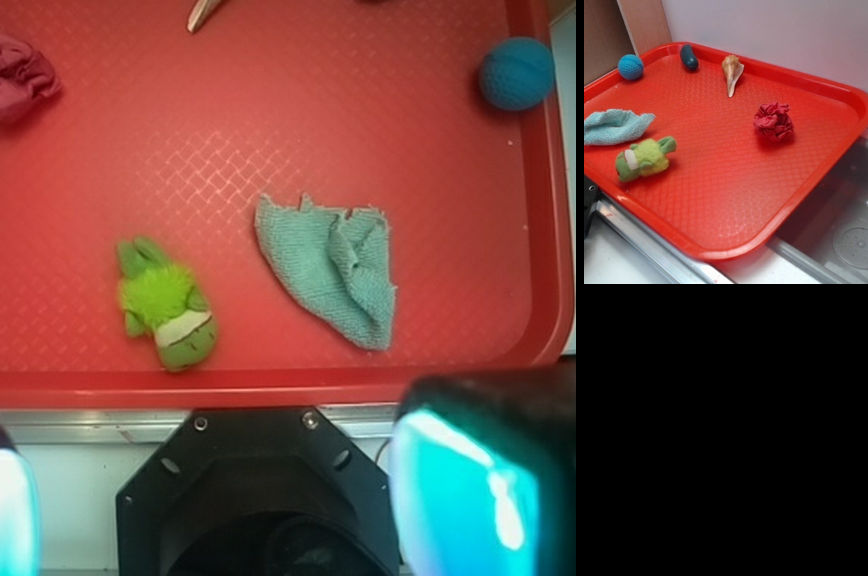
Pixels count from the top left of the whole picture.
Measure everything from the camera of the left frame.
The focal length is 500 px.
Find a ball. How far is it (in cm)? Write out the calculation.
Pixel: (514, 73)
Opposite edges: (480, 73), (554, 73)
Span in pixels = 554 - 480 = 74 px
True span ~ 4.0 cm
Depth = focal length * true span / span in pixels = 500 * 4.0 / 74 = 27.0 cm
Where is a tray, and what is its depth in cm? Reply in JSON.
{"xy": [139, 148], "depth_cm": 29.1}
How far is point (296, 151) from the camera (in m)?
0.293
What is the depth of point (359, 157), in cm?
29.4
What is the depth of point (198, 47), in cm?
29.6
